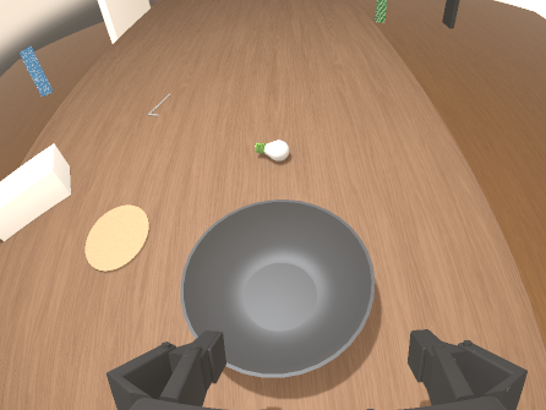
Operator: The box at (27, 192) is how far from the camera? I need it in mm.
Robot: 385 millimeters
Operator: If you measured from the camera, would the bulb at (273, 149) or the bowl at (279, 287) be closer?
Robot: the bowl
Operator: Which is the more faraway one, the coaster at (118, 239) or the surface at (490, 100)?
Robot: the surface at (490, 100)
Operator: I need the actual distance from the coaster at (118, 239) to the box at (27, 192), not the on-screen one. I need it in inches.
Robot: 8 inches
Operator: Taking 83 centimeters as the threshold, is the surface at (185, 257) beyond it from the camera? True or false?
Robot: false
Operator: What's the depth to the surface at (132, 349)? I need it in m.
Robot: 0.28 meters
